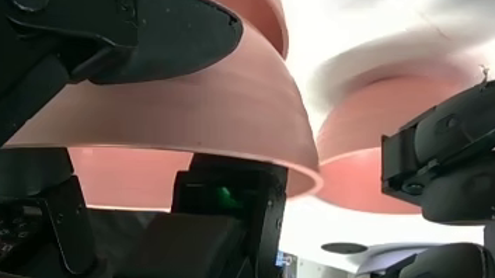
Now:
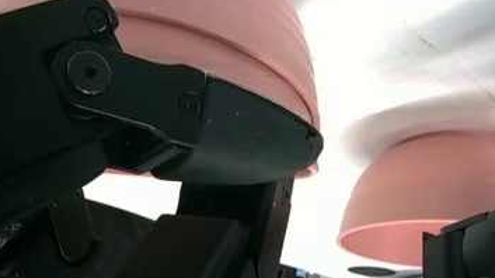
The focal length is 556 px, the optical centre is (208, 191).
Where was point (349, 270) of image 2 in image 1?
[323, 248]
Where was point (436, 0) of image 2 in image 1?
out of view
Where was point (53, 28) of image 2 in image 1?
on the gripper
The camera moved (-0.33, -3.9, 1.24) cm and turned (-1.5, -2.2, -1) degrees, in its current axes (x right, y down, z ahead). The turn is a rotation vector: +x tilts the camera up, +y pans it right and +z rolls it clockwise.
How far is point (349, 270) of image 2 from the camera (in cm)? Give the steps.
Match in image 1: (323, 248)
Lens distortion: small
Corrected for the turn = (323, 248) rotated by (1.5, 2.2, 1) degrees = (344, 236)
Disparity in y = 236 − 270 = -34 px
Pixels from centre = 236 − 191 = 45 px
Depth = (focal length × move down − pixels from centre × move ahead) ÷ disparity = (556 × (-3.9) − 45 × 1.24) ÷ (-34) = (-2168.4 − 55.8) ÷ (-34) = -2224.2 ÷ (-34) = 65.4 cm
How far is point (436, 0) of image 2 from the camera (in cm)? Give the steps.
Match in image 1: out of view, so can't triangulate
Depth ≈ 19.6 cm
